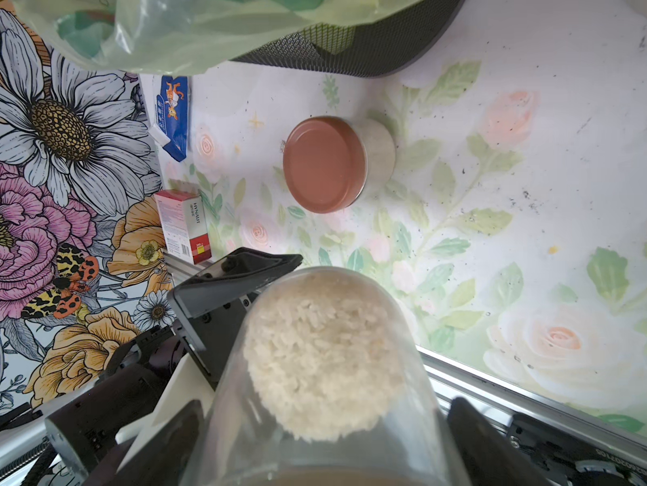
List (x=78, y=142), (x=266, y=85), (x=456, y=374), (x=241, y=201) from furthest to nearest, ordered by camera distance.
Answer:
(x=78, y=142), (x=241, y=201), (x=266, y=85), (x=456, y=374)

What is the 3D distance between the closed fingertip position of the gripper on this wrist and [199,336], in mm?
128

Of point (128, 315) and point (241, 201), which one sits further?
point (128, 315)

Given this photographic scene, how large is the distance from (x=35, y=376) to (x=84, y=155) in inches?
16.84

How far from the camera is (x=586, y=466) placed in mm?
260

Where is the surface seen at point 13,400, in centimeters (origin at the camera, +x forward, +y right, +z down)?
(52.5, -60.7, 28.7)

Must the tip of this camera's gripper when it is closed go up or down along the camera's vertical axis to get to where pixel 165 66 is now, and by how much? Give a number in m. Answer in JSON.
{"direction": "up", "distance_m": 0.124}

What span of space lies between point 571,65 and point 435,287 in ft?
0.776

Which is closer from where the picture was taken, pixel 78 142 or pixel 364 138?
pixel 364 138

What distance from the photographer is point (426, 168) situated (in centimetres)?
31.6

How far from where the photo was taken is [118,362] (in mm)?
234

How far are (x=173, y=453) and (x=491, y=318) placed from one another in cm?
35.6

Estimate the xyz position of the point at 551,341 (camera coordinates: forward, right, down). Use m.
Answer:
(0.299, 0.257, 0.104)

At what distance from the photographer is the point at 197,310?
18.3cm

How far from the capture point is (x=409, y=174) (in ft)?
1.075

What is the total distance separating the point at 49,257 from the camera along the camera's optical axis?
531mm

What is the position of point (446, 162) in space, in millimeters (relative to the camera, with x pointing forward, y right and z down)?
(302, 136, -82)

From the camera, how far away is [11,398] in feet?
1.712

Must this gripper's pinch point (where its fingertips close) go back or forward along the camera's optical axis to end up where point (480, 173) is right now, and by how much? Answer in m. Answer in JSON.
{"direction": "forward", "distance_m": 0.195}

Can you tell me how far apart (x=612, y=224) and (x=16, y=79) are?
831 mm

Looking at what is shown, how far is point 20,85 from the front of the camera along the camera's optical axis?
1.530 ft

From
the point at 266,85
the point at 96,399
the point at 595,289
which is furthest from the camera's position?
the point at 266,85

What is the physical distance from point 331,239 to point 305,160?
175 millimetres

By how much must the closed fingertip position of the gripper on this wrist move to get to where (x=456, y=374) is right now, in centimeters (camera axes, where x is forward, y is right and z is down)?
(28.0, 18.6, 11.8)

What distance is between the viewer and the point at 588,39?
0.221m

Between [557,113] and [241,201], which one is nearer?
[557,113]

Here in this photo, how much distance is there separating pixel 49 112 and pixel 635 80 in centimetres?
79.0
